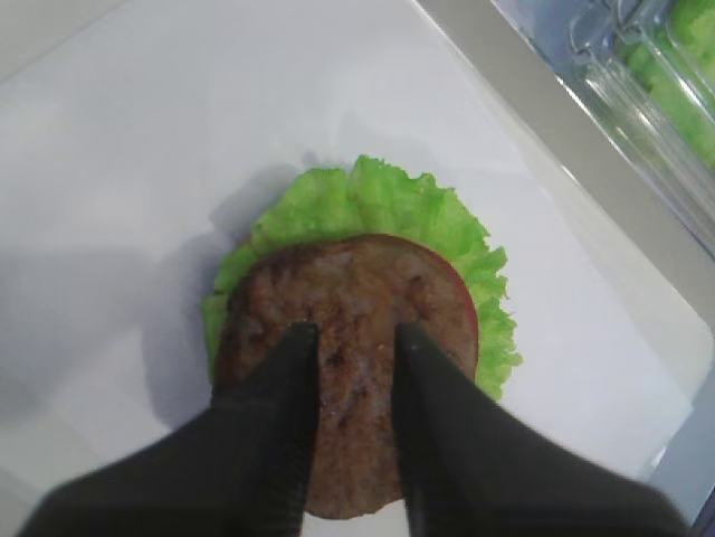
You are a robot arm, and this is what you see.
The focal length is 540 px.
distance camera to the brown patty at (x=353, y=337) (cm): 16
